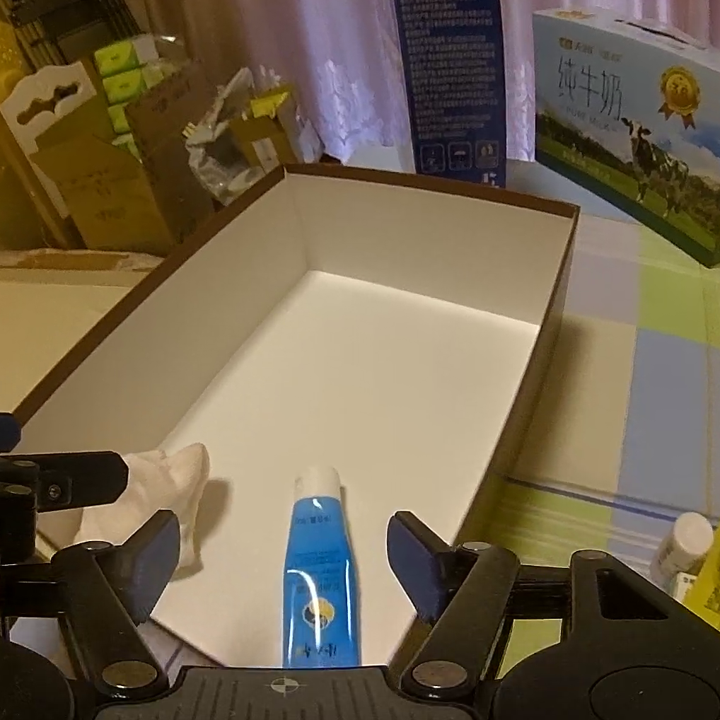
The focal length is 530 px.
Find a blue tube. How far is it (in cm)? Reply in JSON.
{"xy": [317, 564], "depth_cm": 29.1}
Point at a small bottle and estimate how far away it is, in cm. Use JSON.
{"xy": [682, 543], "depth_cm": 21.5}
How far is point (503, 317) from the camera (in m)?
0.407
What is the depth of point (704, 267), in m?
0.393
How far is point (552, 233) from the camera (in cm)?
32.5
